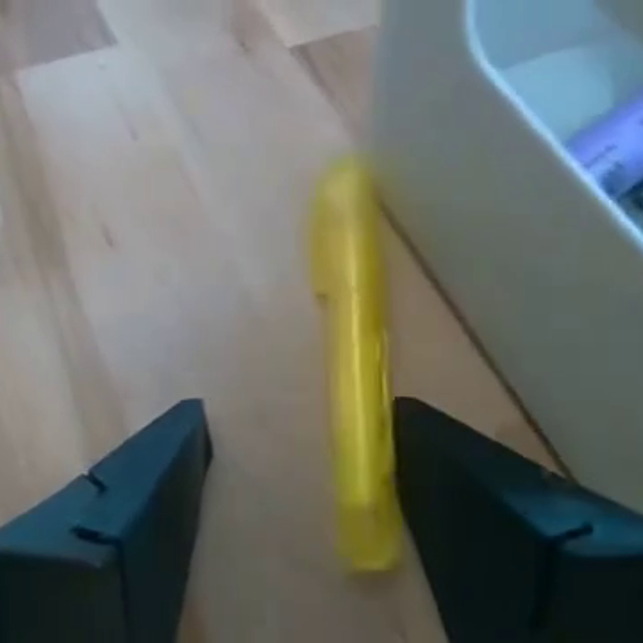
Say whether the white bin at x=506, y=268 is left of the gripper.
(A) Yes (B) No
B
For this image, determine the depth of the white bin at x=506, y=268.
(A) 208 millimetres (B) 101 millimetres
B
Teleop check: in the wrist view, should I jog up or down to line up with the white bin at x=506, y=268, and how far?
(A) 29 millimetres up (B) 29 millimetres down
A
